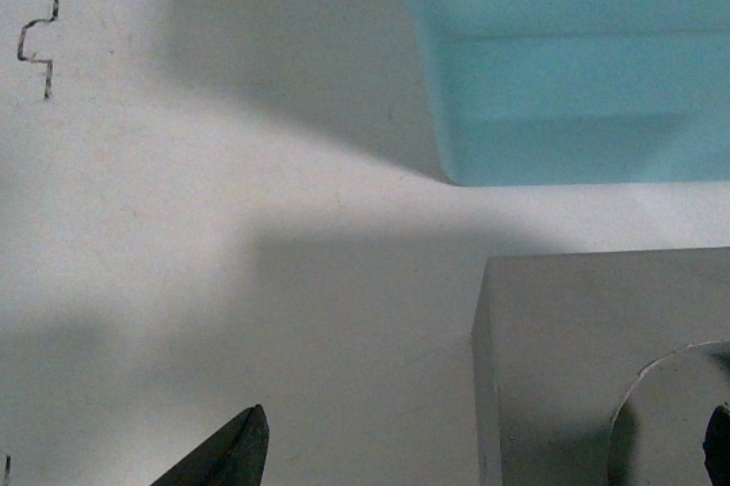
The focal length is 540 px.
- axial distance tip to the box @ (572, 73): 6 centimetres
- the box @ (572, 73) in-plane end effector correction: right: 3 centimetres and up: 5 centimetres
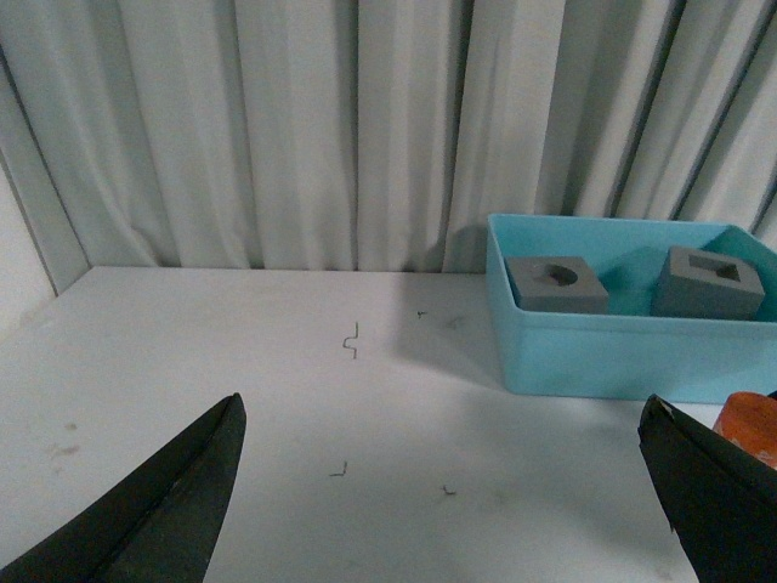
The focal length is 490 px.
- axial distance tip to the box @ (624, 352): 28 centimetres
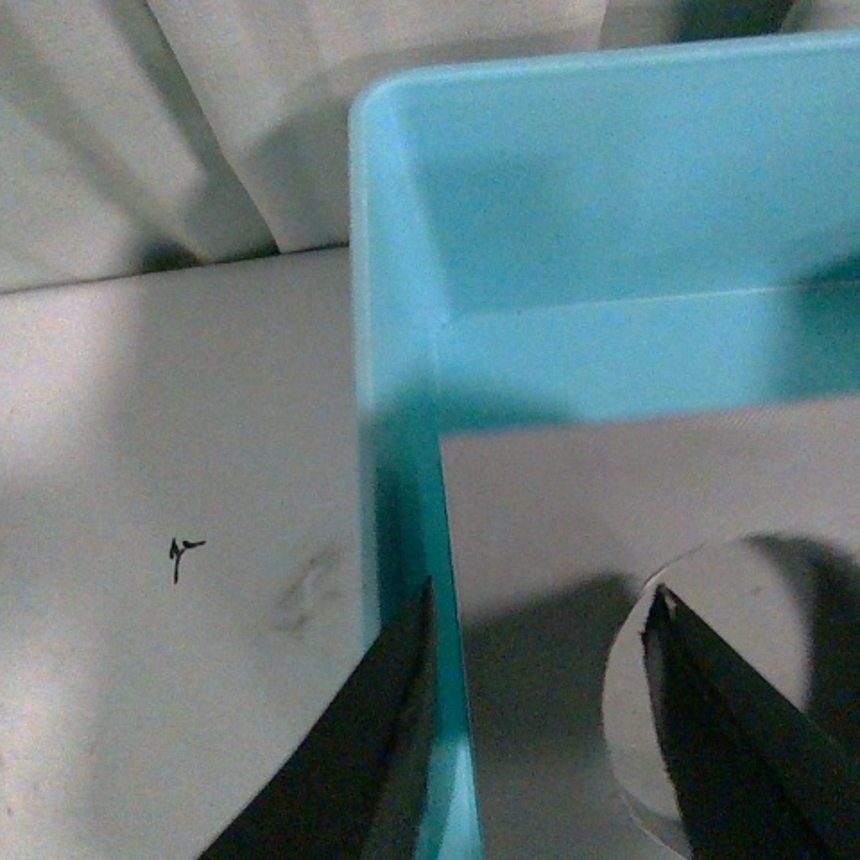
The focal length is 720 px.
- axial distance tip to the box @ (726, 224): 15 centimetres
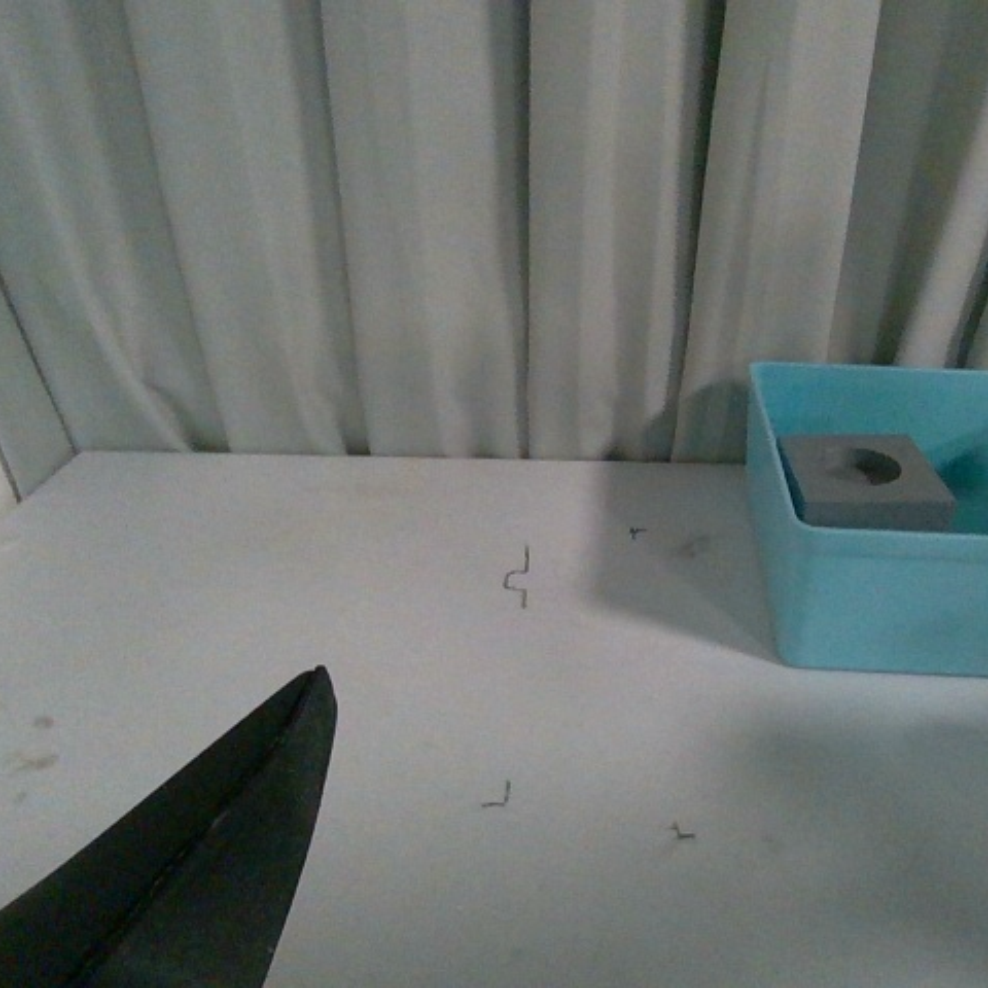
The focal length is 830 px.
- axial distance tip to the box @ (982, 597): 28 centimetres
